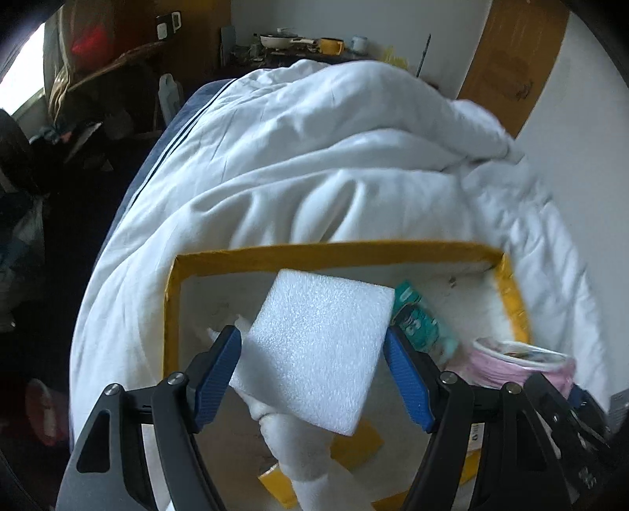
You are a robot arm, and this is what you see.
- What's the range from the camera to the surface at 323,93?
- about 335 millimeters
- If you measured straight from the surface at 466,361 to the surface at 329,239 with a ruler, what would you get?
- about 169 millimeters
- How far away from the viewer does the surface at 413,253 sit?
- about 173 millimeters
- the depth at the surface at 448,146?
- about 492 millimeters
